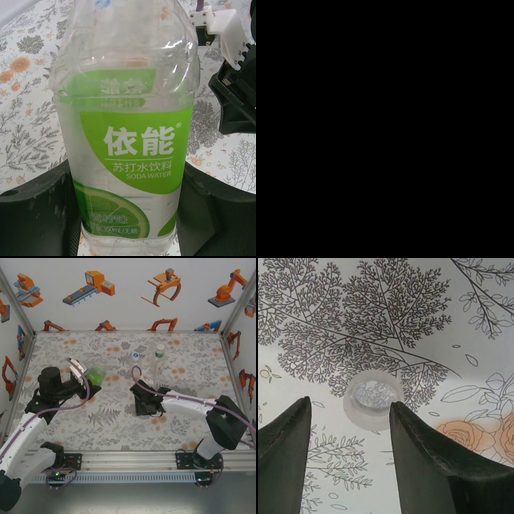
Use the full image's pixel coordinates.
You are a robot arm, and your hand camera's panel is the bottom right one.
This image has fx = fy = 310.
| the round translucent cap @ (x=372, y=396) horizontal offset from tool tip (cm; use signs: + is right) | 1.3 |
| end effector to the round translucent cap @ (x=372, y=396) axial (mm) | 19 |
